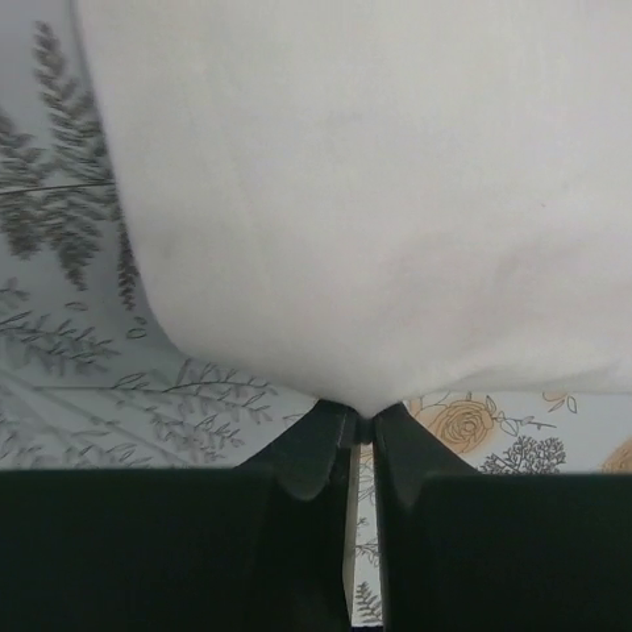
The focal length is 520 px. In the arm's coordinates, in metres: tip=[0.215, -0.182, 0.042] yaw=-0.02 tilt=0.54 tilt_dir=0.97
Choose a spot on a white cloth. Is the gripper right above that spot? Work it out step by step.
White cloth: pixel (391, 200)
Where the gripper would land: (352, 364)
Offset right in the picture ≈ 0.014 m
Offset up in the picture ≈ 0.048 m
Picture right, in the arm's axes = (cos(yaw), sin(yaw)) = (cos(-0.02), sin(-0.02)) = (1.000, -0.020)
Picture up, in the arm's axes = (-sin(yaw), cos(yaw)) = (0.020, 1.000)
Move = offset right × picture right + offset up × picture up = 0.014 × (1.000, -0.020) + 0.048 × (0.020, 1.000) = (0.015, 0.048) m
New position = tip + move = (0.215, -0.182) + (0.015, 0.048) = (0.230, -0.134) m
Length of the move = √(0.015² + 0.048²) = 0.050 m
Lined up (within 0.02 m)? 0.050 ≥ 0.02, so no
